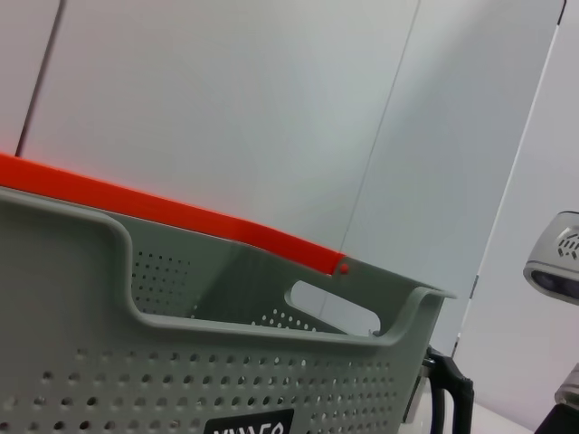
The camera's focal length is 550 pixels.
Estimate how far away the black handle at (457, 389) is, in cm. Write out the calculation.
Real size ≈ 4.1 cm
Opposite edges: (432, 391), (472, 389)
Size in the image = √((472 − 432)² + (391 − 389)²) = 40 px
Depth = focal length × real size / size in the image = 550 × 4.1 / 40 = 56.4 cm
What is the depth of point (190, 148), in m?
0.514
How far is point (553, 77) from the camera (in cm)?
92.4
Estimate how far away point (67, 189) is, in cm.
44.6
